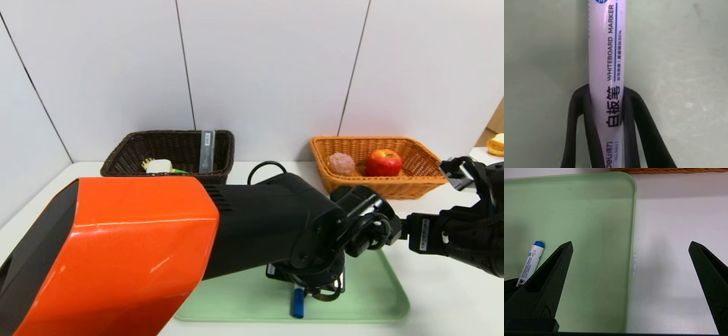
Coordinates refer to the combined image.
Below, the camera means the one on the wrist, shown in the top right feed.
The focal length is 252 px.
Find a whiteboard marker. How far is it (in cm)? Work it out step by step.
Location: (606, 53)
Edges: (589, 91), (623, 91)
Span in the image = 623 - 589 = 34 px
True span: about 1.4 cm
Depth = focal length * true span / span in the image = 252 * 1.4 / 34 = 10.4 cm
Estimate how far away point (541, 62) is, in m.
0.12
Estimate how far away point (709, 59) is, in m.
0.12
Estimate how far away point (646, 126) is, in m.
0.10
